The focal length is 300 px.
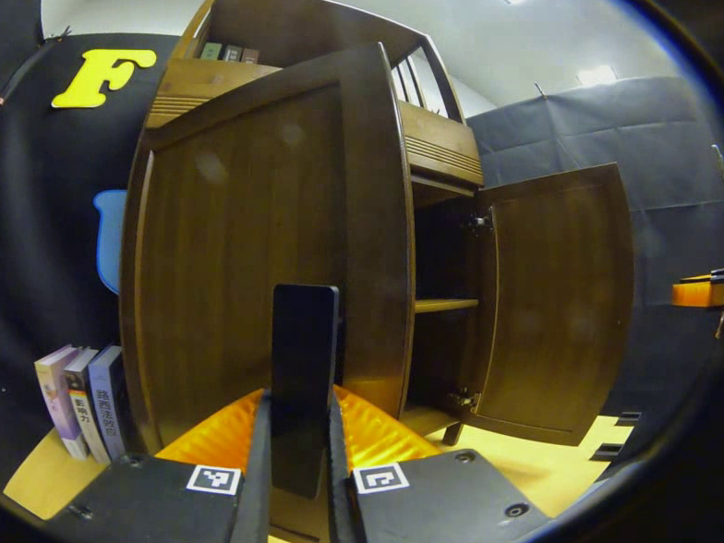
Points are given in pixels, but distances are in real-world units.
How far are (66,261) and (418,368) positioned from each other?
0.904m

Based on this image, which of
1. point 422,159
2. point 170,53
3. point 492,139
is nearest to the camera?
point 422,159

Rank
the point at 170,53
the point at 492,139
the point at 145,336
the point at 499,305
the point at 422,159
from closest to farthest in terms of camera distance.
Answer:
1. the point at 145,336
2. the point at 422,159
3. the point at 499,305
4. the point at 170,53
5. the point at 492,139

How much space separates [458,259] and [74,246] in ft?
2.865

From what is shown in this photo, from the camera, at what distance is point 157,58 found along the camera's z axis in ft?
1.738

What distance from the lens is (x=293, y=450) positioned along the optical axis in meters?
0.104

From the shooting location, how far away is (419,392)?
66.4 centimetres

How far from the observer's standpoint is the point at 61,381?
0.241 meters

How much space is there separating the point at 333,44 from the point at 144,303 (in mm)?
887

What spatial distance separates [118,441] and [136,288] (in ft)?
1.229

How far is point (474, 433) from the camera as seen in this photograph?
0.581 meters

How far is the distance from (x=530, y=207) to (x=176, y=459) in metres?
0.548

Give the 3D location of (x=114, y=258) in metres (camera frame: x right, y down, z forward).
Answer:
(-0.574, -0.027, 0.513)

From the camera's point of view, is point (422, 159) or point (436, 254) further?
point (436, 254)

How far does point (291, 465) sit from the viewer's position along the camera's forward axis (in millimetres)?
104

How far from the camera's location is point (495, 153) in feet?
4.033

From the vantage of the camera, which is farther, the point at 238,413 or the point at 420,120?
the point at 420,120

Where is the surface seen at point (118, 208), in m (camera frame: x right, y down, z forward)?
(-0.574, -0.169, 0.514)

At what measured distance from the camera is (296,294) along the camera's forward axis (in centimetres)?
10.8

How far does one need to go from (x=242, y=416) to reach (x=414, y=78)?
897 mm

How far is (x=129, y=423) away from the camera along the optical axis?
342mm

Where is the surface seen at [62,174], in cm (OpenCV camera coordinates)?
(-71.8, -27.0, 40.0)
